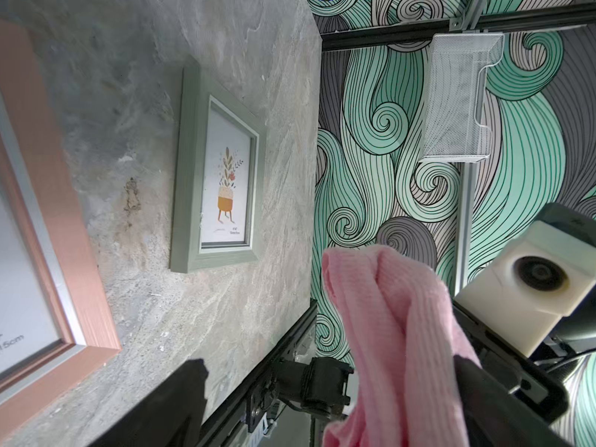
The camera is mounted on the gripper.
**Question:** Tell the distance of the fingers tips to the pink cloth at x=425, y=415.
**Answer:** around 3.7 centimeters

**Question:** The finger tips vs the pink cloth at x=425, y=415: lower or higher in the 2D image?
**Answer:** higher

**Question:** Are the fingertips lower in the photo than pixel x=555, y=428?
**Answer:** no

